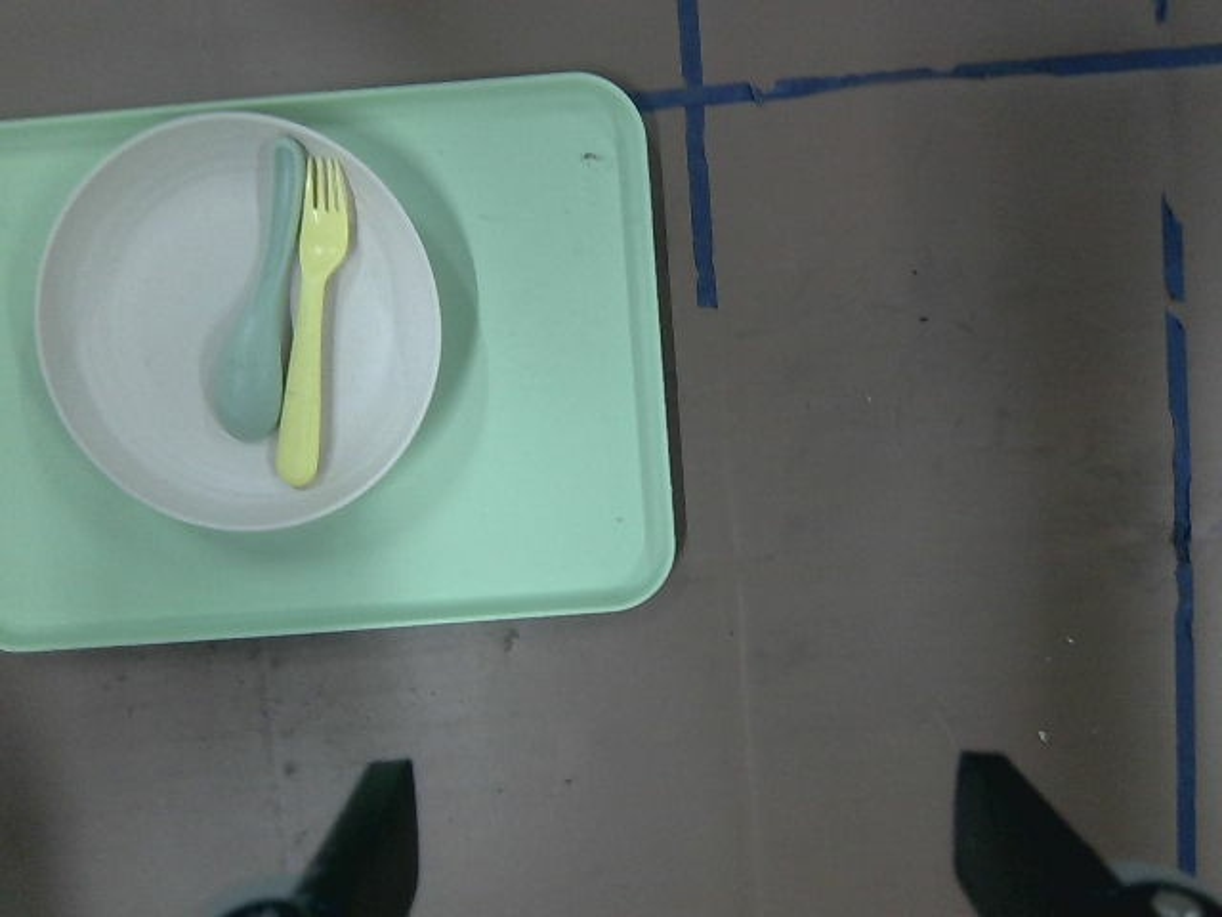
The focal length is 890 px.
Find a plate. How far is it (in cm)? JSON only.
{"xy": [149, 262], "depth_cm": 44.3}
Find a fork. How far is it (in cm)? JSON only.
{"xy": [325, 209], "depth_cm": 43.3}
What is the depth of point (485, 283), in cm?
44.7
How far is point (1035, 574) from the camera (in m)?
0.459
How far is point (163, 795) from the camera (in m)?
0.471
